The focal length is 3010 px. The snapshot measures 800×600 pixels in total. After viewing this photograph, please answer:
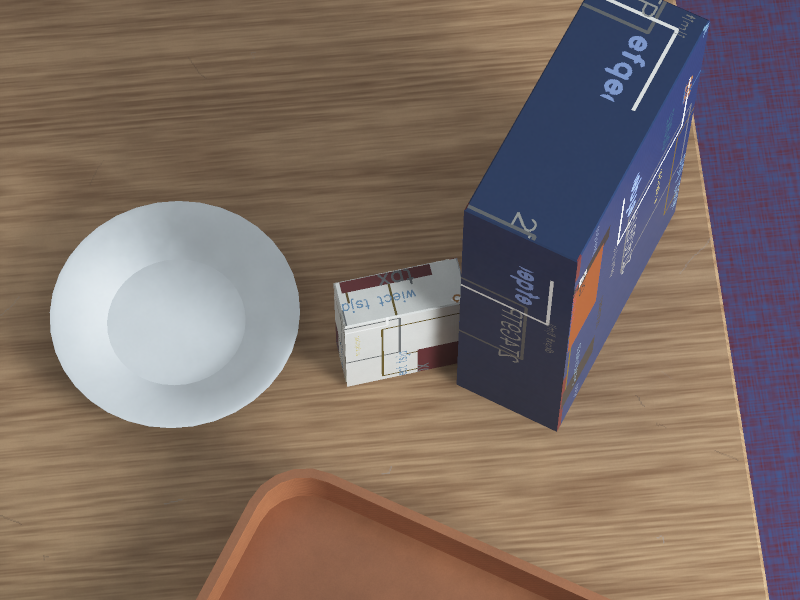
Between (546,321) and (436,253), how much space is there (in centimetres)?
18.1

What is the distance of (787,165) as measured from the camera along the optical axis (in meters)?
2.502

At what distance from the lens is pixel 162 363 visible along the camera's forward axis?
1703 mm

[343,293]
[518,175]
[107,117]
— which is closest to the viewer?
[518,175]

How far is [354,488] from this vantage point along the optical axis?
1.643 m

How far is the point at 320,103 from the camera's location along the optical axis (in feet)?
5.834

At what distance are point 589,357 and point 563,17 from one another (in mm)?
236

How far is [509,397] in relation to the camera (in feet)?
5.509

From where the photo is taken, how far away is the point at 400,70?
1.788m

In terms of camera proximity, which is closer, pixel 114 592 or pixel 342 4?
pixel 114 592

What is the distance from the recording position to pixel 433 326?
1653mm

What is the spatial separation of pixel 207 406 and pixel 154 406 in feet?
0.097

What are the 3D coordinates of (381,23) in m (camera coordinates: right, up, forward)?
(-0.011, 0.165, 1.801)

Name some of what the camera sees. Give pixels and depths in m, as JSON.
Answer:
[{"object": "plate", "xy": [174, 314], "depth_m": 1.716}]

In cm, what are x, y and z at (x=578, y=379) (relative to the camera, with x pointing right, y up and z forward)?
(9.9, -4.4, 167.7)

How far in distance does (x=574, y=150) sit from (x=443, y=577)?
0.887 feet

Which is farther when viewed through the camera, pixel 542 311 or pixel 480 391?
pixel 480 391

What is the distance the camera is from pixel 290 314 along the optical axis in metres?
1.703
